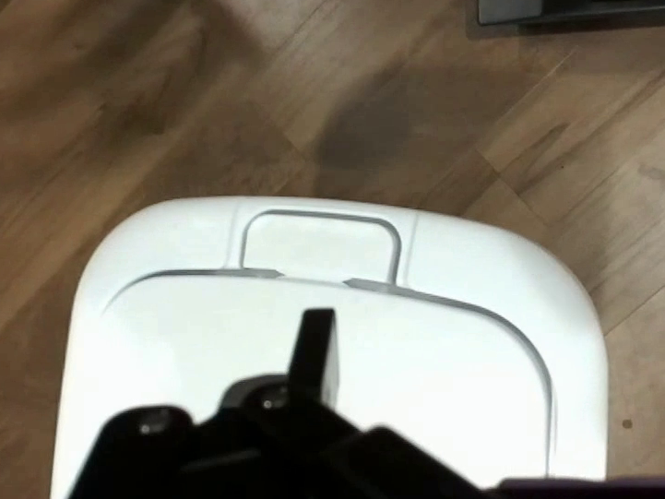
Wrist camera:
Query: Please report the distance between the lens and the spot at (47, 493). Roughly is fine. Don't use digits.
Result: one hundred fourteen centimetres
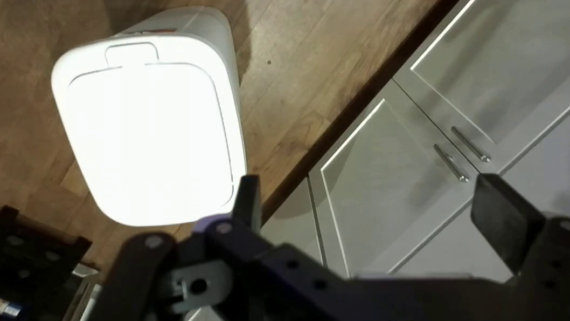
Query: Please report the distance between the lens and the lid at (151, 140). Roughly is fine. Don't use digits.
Result: seventy-six centimetres
